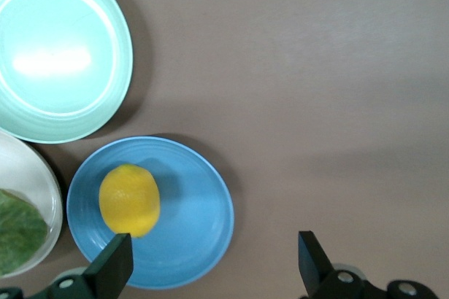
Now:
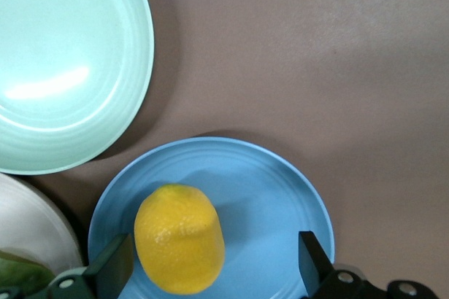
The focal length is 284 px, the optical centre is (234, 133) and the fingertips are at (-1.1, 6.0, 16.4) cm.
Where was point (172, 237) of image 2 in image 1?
[122, 197]
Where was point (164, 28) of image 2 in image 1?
[141, 56]
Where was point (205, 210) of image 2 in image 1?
[147, 184]
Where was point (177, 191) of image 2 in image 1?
[132, 169]
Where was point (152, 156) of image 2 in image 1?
[120, 143]
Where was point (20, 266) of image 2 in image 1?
[17, 203]
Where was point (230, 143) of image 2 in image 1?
[174, 144]
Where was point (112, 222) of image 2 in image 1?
[86, 183]
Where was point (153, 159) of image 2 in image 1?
[120, 145]
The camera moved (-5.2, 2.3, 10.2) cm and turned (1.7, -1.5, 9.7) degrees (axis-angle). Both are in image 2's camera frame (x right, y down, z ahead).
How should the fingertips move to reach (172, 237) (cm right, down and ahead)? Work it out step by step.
Same point in image 1: (122, 197)
Lens distortion: small
Corrected for the turn = (122, 197) rotated by (-1.7, 1.5, -9.7) degrees = (143, 223)
Shift in x = 143 - 172 = -29 px
Pixels from centre = 143 - 234 = -91 px
Depth = (focal length * move right - pixels from centre * move ahead) / shift = (284 * (-5.2) - (-91) * 10.2) / (-29) = (-1476.8 - (-928.2)) / (-29) = -548.6 / (-29) = 18.9 cm
Right of the camera ≈ -4.2 cm
Down from the camera ≈ 7.1 cm
From the fingertips = (right, down, depth) - fingertips = (-4.2, 7.1, 18.9) - (-1.1, 6.0, 16.4) = (-3.1, 1.1, 2.5) cm
Is that point where the fingertips would close? no
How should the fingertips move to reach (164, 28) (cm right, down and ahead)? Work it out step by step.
Same point in image 1: (141, 56)
Lens distortion: small
Corrected for the turn = (141, 56) rotated by (-1.7, 1.5, -9.7) degrees = (139, 81)
Shift in y = 81 - 28 = 53 px
Pixels from centre = 81 - 133 = -52 px
Depth = (focal length * move down - pixels from centre * move ahead) / shift = (284 * 2.3 - (-52) * 10.2) / 53 = (653.2 - (-530.4)) / 53 = 1183.6 / 53 = 22.3 cm
Right of the camera = (x - centre x) * depth / focal length = (164 - 234) * 22.3 / 284 = -5.5 cm
Down from the camera = (y - centre y) * depth / focal length = (28 - 133) * 22.3 / 284 = -8.2 cm
From the fingertips = (right, down, depth) - fingertips = (-5.5, -8.2, 22.3) - (-1.1, 6.0, 16.4) = (-4.4, -14.2, 5.9) cm
Is that point where the fingertips would close? no
